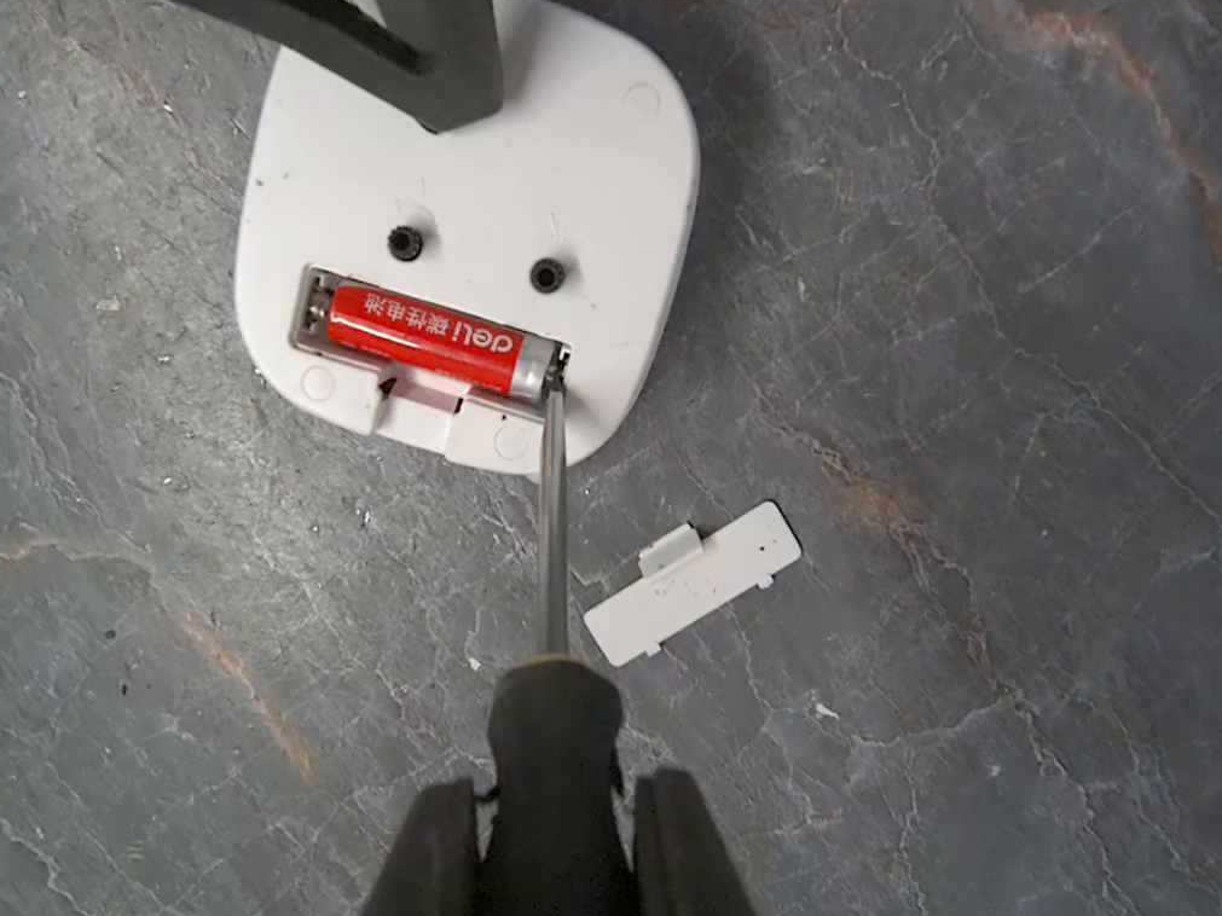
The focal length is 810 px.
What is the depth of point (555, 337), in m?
0.172
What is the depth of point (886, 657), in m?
0.220
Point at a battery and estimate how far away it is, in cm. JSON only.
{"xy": [405, 330], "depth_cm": 17.0}
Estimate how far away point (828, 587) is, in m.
0.218
